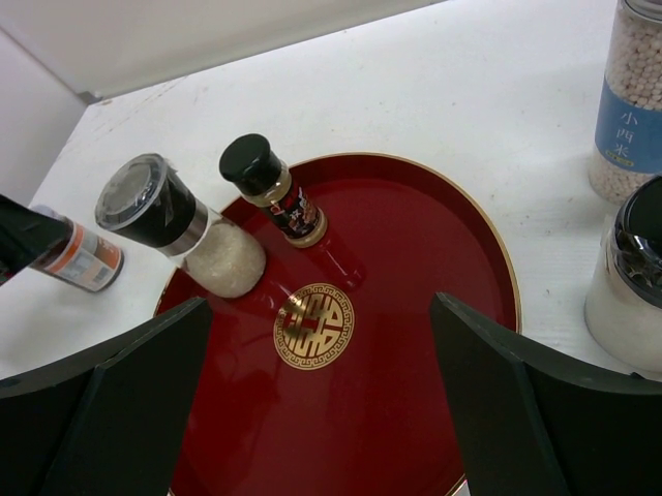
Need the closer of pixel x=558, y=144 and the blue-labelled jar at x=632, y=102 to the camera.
blue-labelled jar at x=632, y=102
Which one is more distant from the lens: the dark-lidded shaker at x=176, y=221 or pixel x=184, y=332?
dark-lidded shaker at x=176, y=221
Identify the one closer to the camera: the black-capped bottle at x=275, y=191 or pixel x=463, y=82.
black-capped bottle at x=275, y=191
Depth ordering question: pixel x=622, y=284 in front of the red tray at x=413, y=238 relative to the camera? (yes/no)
yes
